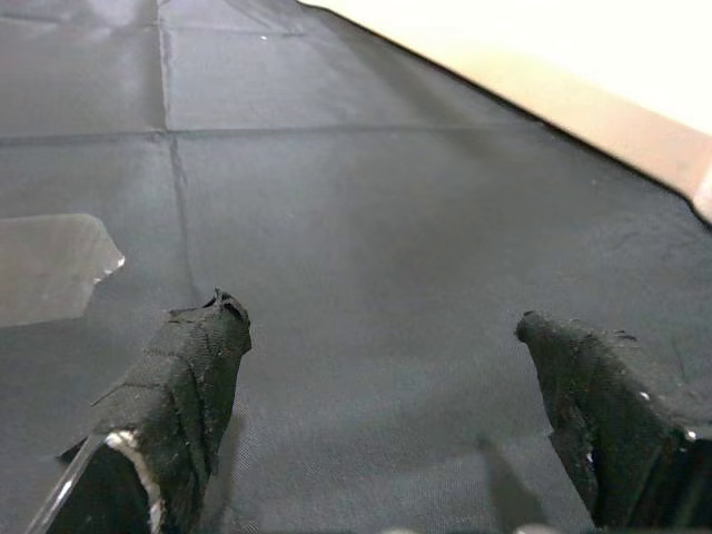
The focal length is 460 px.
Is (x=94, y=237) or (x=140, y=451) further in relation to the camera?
(x=94, y=237)

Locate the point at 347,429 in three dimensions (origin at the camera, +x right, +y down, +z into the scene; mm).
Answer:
(-4, 51, 141)

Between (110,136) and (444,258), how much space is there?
0.176 meters

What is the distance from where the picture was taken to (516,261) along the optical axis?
211 millimetres

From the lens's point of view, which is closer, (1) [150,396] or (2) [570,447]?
(1) [150,396]

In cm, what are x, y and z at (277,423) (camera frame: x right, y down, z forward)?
(-2.5, 4.8, 13.8)

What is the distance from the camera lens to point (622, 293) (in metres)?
0.204

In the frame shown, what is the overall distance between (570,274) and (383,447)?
126 mm

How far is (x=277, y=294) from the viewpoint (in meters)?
0.174

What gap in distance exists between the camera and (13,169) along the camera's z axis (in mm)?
191

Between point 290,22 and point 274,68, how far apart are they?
0.126 meters

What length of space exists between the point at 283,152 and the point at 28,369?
0.516ft

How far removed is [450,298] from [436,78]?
0.840 feet

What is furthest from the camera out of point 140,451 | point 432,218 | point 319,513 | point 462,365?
point 432,218

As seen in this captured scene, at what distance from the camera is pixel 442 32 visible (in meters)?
0.406

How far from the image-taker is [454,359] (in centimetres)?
16.7

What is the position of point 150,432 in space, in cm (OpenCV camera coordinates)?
(-2.9, 2.2, 6.2)

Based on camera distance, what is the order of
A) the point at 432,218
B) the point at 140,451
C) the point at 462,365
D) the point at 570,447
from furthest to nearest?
the point at 432,218 > the point at 462,365 > the point at 570,447 > the point at 140,451

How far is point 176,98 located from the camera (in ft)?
0.874

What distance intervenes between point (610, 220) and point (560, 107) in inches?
5.03

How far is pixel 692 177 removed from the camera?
0.278 metres

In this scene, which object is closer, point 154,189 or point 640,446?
point 640,446

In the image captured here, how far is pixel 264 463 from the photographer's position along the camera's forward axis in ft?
0.424
